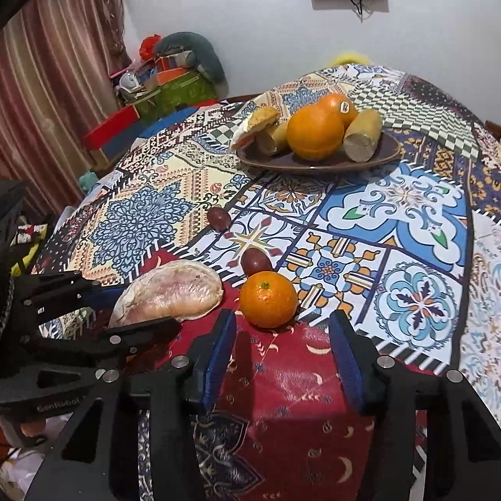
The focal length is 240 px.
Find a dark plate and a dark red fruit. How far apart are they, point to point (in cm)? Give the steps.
Dark plate: pixel (385, 154), depth ≈ 22.0 cm
Dark red fruit: pixel (256, 261), depth ≈ 16.1 cm
Offset across the image ≈ 16.9 cm
Depth offset = 22.0 − 16.1 = 5.9 cm
Straight-line distance = √(offset across the image² + depth offset²) = √(16.9² + 5.9²) = 17.9 cm
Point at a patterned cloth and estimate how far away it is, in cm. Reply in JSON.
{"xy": [416, 218], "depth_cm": 17.2}
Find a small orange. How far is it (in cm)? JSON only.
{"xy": [268, 299], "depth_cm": 12.9}
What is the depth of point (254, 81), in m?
1.32
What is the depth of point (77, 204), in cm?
127.2
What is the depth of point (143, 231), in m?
0.22
